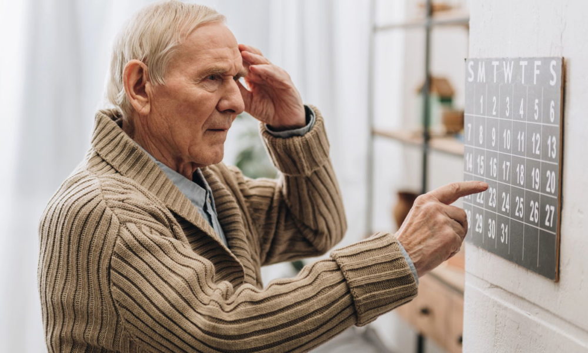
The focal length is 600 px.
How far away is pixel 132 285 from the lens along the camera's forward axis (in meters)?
0.91

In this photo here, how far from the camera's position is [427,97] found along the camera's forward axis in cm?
236

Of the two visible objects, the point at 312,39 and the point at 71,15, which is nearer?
the point at 71,15

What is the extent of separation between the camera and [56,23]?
215cm

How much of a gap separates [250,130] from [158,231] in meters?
1.57

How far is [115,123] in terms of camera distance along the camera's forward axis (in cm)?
112

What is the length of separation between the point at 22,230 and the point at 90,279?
4.44 ft

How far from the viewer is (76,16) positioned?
221 cm

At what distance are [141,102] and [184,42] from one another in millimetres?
141

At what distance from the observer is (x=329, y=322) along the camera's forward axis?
923mm

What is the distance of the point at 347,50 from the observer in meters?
2.90

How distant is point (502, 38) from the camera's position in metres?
1.03

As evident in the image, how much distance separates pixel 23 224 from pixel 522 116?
1.78 m

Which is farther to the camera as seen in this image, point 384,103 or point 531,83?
point 384,103

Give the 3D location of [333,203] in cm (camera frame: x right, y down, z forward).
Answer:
(9, 6, 143)

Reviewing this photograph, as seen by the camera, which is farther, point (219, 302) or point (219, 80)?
point (219, 80)

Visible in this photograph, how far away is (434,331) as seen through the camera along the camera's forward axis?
2365 mm

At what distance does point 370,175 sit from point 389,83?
0.49 m

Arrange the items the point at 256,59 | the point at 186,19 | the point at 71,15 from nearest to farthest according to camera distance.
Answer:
1. the point at 186,19
2. the point at 256,59
3. the point at 71,15

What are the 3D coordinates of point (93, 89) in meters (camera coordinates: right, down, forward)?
(-0.75, -0.33, 2.26)

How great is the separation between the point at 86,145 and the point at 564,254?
71.9 inches

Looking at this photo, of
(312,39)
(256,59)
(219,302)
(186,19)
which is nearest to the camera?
(219,302)

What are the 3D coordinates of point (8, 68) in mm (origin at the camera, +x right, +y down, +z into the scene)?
(-990, -374, 2084)
